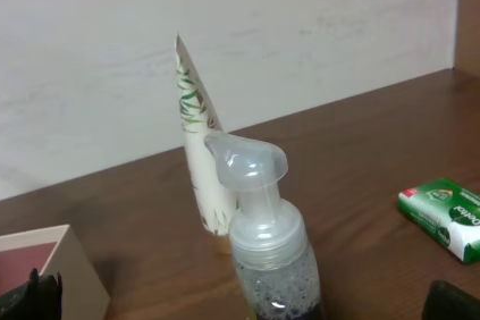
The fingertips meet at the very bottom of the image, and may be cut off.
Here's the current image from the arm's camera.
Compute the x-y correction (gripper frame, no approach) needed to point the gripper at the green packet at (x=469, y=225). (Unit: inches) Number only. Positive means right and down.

(7.3, 3.6)

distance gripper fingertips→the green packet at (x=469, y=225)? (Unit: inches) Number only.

10.9

